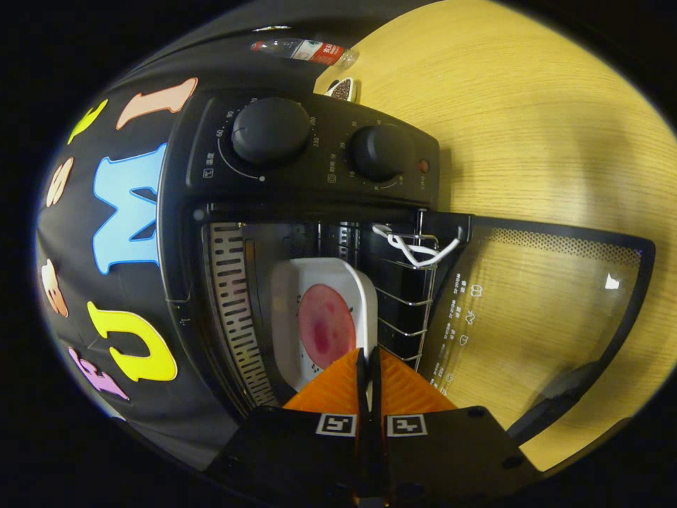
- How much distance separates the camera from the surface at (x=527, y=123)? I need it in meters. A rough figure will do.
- About 0.10 meters from the camera.
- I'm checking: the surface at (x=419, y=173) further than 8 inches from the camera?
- No.
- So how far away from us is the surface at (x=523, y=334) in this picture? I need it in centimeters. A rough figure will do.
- The depth is 12 centimeters.
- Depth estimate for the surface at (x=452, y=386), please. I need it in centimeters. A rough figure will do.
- Estimated at 17 centimeters.
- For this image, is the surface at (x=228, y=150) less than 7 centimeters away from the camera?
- No.
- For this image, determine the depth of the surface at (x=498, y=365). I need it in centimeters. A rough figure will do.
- Roughly 13 centimeters from the viewpoint.
